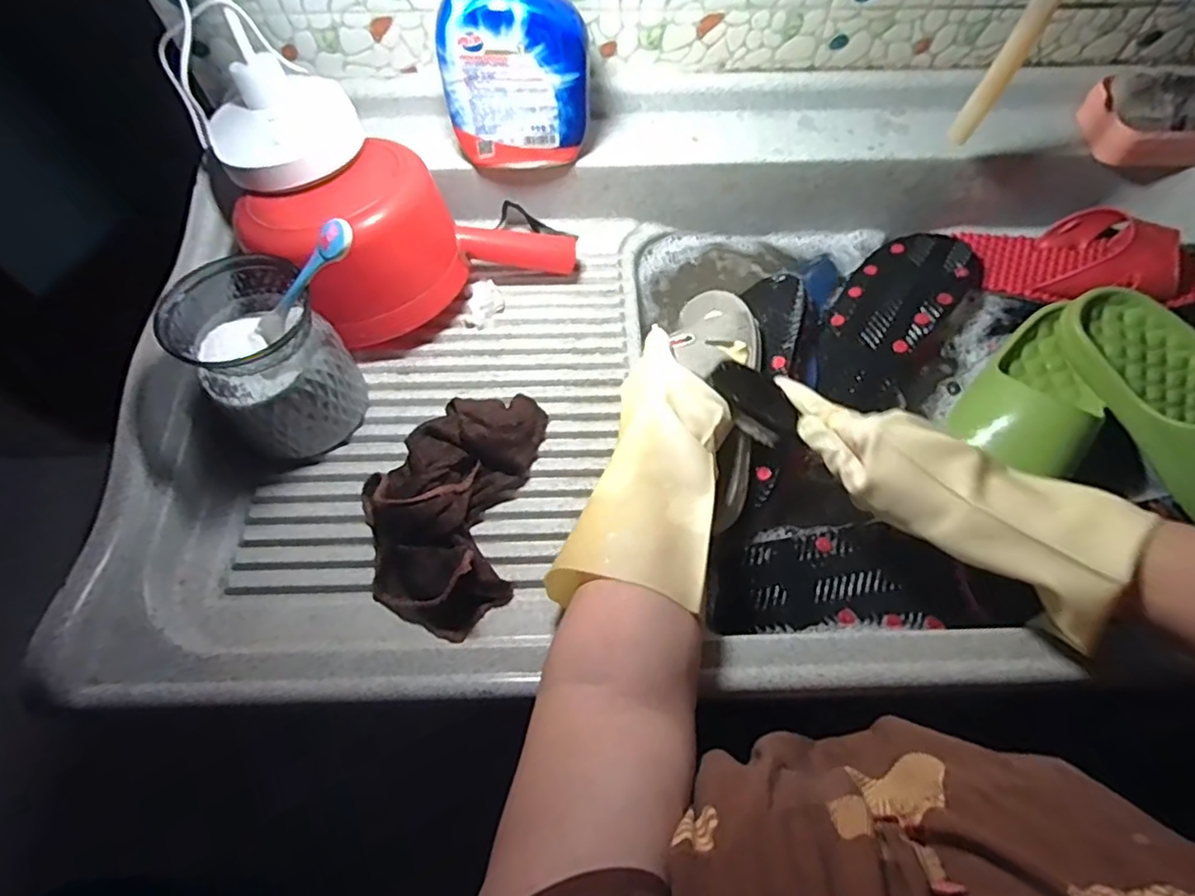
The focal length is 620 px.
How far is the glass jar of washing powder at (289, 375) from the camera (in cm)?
47.5
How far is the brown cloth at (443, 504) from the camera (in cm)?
46.0
